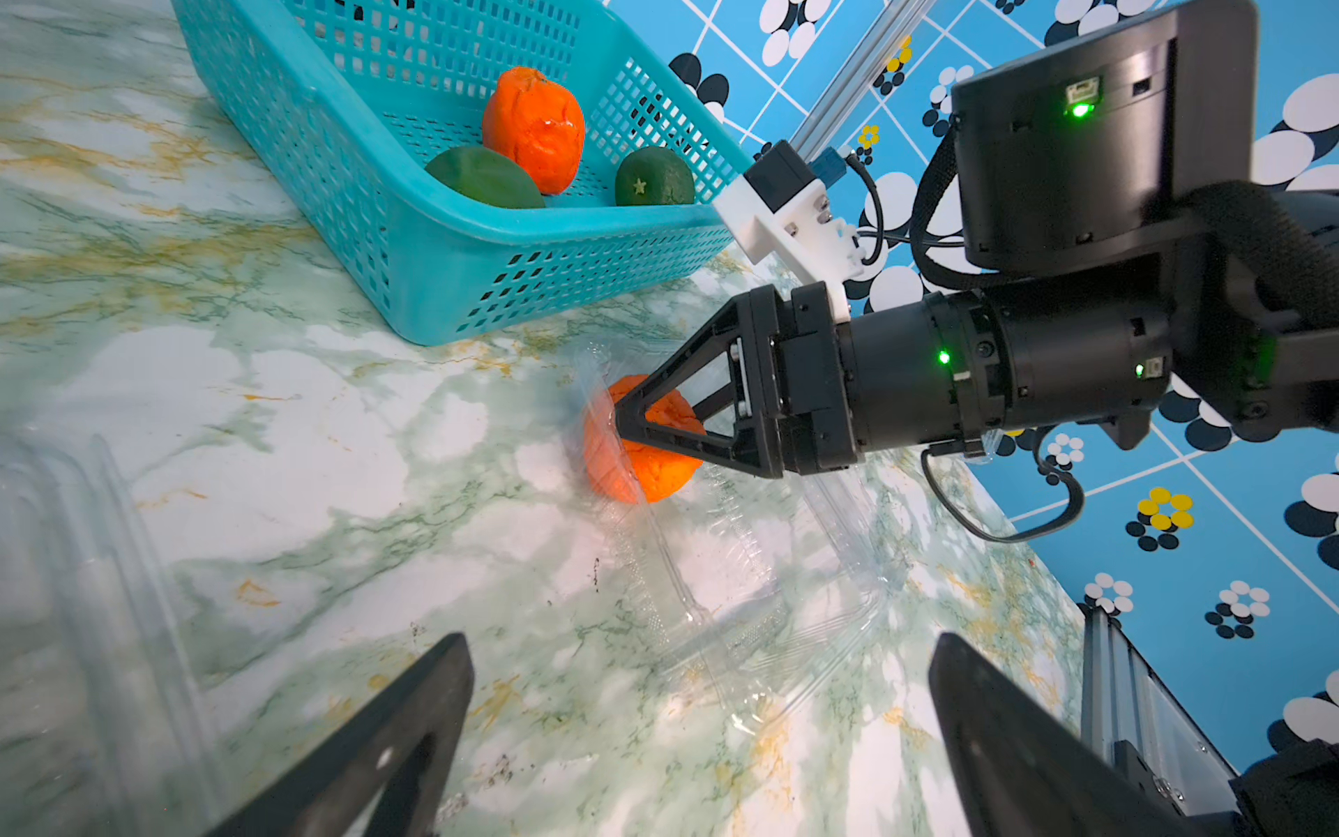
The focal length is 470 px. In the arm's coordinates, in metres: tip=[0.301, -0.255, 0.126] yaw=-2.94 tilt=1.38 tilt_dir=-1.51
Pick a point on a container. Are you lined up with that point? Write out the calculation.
Container: pixel (764, 568)
Spot straight below the gripper: (495, 787)
Offset right in the image ≈ 0.133 m
Offset up in the image ≈ 0.119 m
Image right, in the arm's axes = (cos(yaw), sin(yaw)) = (cos(-2.94), sin(-2.94)) = (-0.980, -0.200)
Image up, in the arm's axes = (-sin(yaw), cos(yaw)) = (0.200, -0.980)
Move = offset right × image right + offset up × image up = 0.133 × (-0.980, -0.200) + 0.119 × (0.200, -0.980) = (-0.107, -0.143) m
Target = tip + move = (0.301, -0.255) + (-0.107, -0.143) = (0.194, -0.398) m
Distance to move = √((-0.107)² + (-0.143)²) = 0.179 m
Lined up (within 0.02 m)? 0.179 ≥ 0.02, so no
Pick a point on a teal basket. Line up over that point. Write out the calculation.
Teal basket: pixel (392, 59)
Spot straight below the gripper: (495, 787)
Offset right in the image ≈ -0.200 m
Offset up in the image ≈ 0.344 m
Image right, in the arm's axes = (cos(yaw), sin(yaw)) = (cos(-2.94), sin(-2.94)) = (-0.980, -0.200)
Image up, in the arm's axes = (-sin(yaw), cos(yaw)) = (0.200, -0.980)
Move = offset right × image right + offset up × image up = -0.200 × (-0.980, -0.200) + 0.344 × (0.200, -0.980) = (0.265, -0.297) m
Target = tip + move = (0.301, -0.255) + (0.265, -0.297) = (0.566, -0.552) m
Distance to move = √(0.265² + (-0.297)²) = 0.398 m
Lined up before moving (within 0.02 m)? 0.398 ≥ 0.02, so no
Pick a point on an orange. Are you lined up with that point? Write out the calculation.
Orange: pixel (532, 114)
Spot straight below the gripper: (495, 787)
Offset right in the image ≈ -0.107 m (measured parallel to the ground, though from here the point appears right of the landing spot)
Offset up in the image ≈ 0.335 m
Image right, in the arm's axes = (cos(yaw), sin(yaw)) = (cos(-2.94), sin(-2.94)) = (-0.980, -0.200)
Image up, in the arm's axes = (-sin(yaw), cos(yaw)) = (0.200, -0.980)
Move = offset right × image right + offset up × image up = -0.107 × (-0.980, -0.200) + 0.335 × (0.200, -0.980) = (0.172, -0.307) m
Target = tip + move = (0.301, -0.255) + (0.172, -0.307) = (0.473, -0.562) m
Distance to move = √(0.172² + (-0.307)²) = 0.352 m
Lined up (within 0.02 m)? 0.352 ≥ 0.02, so no
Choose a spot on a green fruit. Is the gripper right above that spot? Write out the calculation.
Green fruit: pixel (471, 169)
Spot straight below the gripper: (495, 787)
Offset right in the image ≈ -0.107 m
Offset up in the image ≈ 0.211 m
Image right, in the arm's axes = (cos(yaw), sin(yaw)) = (cos(-2.94), sin(-2.94)) = (-0.980, -0.200)
Image up, in the arm's axes = (-sin(yaw), cos(yaw)) = (0.200, -0.980)
Move = offset right × image right + offset up × image up = -0.107 × (-0.980, -0.200) + 0.211 × (0.200, -0.980) = (0.147, -0.185) m
Target = tip + move = (0.301, -0.255) + (0.147, -0.185) = (0.448, -0.440) m
Distance to move = √(0.147² + (-0.185)²) = 0.236 m
Lined up (within 0.02 m)? 0.236 ≥ 0.02, so no
